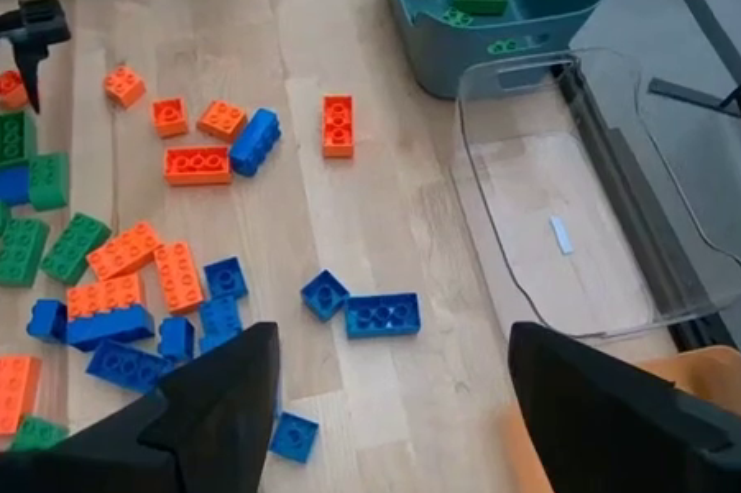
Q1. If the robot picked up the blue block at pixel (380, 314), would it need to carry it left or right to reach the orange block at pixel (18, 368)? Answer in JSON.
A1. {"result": "left"}

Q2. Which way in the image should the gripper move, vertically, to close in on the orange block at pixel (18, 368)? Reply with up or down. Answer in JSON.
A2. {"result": "down"}

